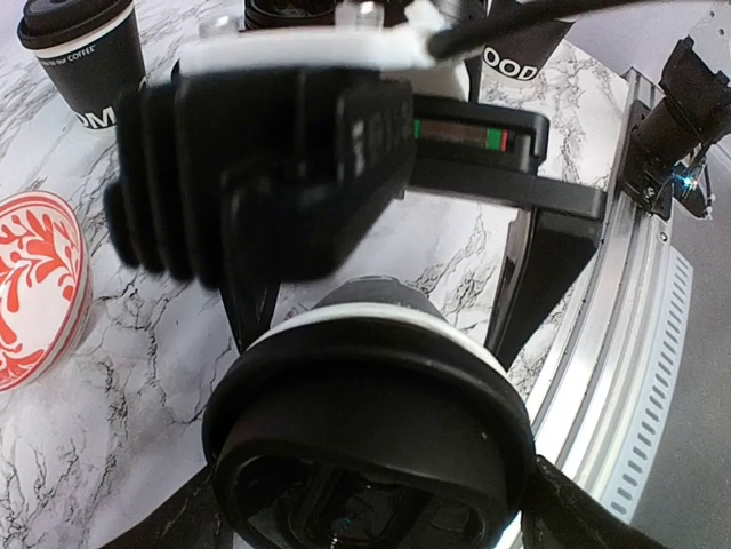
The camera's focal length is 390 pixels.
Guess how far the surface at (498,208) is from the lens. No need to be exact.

27 centimeters

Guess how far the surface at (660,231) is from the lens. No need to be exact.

30 centimeters

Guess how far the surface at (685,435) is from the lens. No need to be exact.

22 centimeters

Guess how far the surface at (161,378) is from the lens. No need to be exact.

19 centimeters

